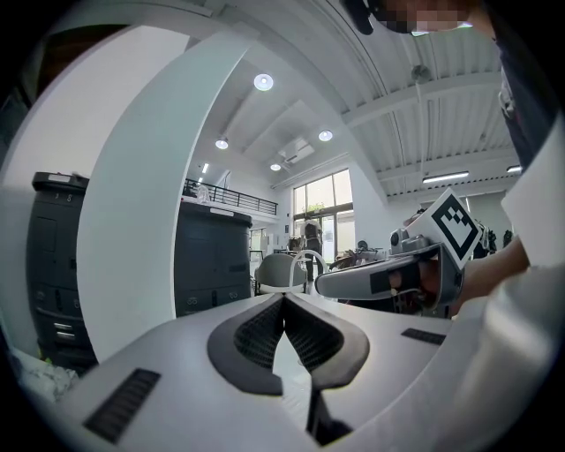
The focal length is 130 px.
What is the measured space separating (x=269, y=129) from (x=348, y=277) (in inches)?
216.50

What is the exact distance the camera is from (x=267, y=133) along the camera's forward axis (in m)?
4.435

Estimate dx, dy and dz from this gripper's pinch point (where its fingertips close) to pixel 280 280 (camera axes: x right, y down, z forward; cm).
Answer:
(-1.8, 35.7, 87.6)

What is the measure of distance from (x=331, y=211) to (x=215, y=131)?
560.6 cm

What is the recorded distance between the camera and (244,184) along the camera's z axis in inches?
244.46

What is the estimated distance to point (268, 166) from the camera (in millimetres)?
6508

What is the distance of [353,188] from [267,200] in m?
4.242

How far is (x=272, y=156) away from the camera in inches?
228.71

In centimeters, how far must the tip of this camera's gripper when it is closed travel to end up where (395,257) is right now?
14.2

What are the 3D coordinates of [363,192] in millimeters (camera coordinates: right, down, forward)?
(2900, -1253, 4229)

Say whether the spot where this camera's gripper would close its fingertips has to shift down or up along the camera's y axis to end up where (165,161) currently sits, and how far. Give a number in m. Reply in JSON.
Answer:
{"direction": "up", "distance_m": 0.191}

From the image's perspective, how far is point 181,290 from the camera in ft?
1.646

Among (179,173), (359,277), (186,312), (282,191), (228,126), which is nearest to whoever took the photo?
(359,277)

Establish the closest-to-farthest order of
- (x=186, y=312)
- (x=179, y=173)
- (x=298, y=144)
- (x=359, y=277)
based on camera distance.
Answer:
(x=359, y=277) < (x=179, y=173) < (x=186, y=312) < (x=298, y=144)

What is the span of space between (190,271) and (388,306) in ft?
2.344

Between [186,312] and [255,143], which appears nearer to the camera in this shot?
[186,312]

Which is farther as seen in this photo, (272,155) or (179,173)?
(272,155)

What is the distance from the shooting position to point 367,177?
2.478 m

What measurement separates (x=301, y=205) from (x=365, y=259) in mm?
3842

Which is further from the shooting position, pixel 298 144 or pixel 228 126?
pixel 298 144

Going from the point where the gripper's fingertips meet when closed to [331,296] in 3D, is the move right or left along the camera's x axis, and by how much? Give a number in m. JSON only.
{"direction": "right", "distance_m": 0.045}

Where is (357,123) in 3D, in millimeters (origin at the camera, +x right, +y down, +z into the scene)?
(971, -1327, 1304)

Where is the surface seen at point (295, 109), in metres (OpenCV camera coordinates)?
(0.427, -3.698, 3.348)

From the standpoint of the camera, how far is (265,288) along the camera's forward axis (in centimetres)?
118.7

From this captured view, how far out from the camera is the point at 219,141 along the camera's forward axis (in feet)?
14.409

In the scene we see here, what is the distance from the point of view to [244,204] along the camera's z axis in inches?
244.55

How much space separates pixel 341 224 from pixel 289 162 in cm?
372.5
